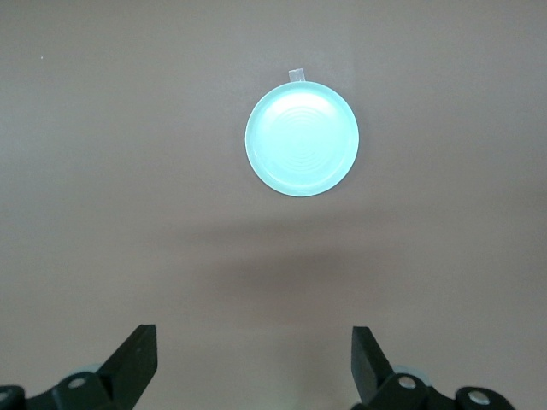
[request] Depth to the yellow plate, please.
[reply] not in view
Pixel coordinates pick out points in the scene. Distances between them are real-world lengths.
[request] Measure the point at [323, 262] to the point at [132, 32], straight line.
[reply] 49.6 centimeters
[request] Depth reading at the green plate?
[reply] 54.9 centimeters
